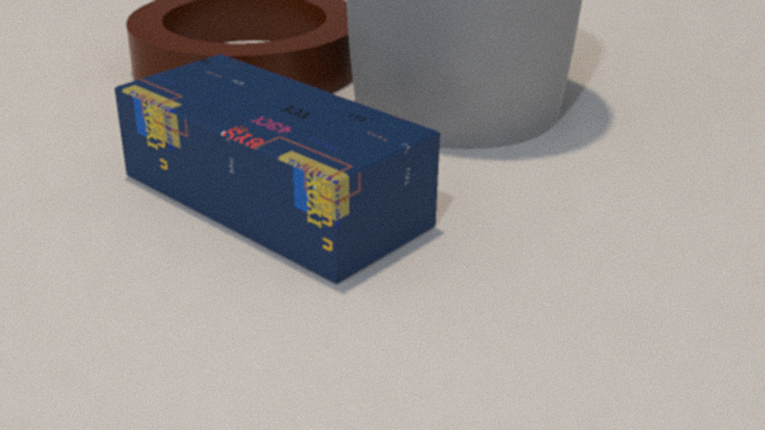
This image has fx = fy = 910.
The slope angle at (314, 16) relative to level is 90 degrees.
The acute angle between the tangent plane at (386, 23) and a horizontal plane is 87 degrees.
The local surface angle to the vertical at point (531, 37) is 3 degrees.
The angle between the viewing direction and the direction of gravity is 61 degrees.
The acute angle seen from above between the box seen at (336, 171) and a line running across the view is 41 degrees.
